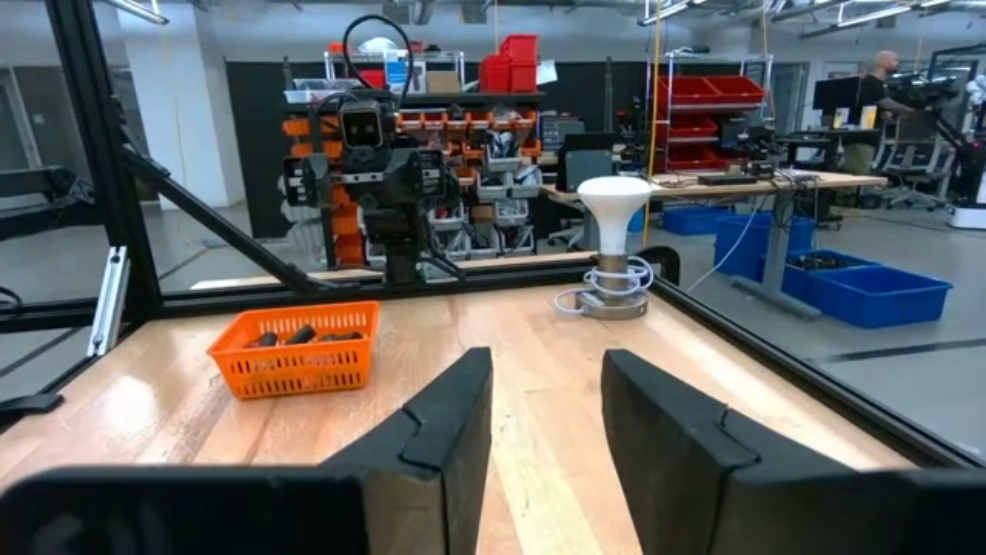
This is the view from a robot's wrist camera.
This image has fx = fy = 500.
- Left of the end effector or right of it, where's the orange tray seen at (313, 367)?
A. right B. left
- B. left
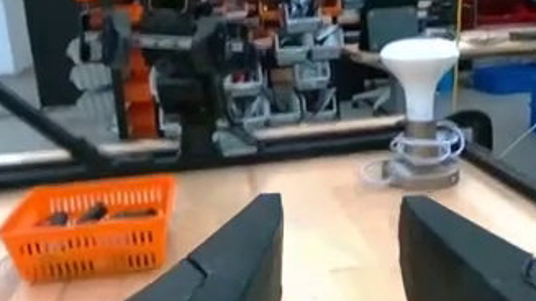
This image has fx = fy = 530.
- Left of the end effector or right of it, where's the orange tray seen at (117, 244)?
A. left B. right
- A. left
